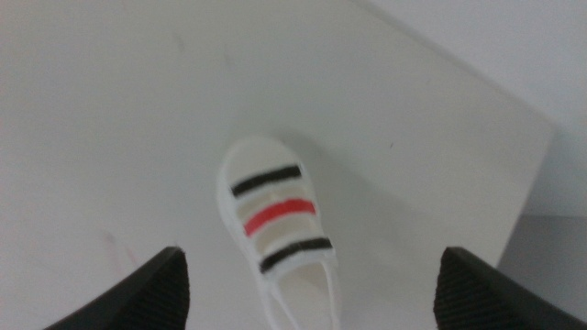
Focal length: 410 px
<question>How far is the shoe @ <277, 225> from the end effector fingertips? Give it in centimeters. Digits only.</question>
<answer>10.3</answer>
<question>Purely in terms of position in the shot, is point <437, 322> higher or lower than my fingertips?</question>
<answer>lower</answer>
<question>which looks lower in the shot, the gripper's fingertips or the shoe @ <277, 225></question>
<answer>the gripper's fingertips</answer>
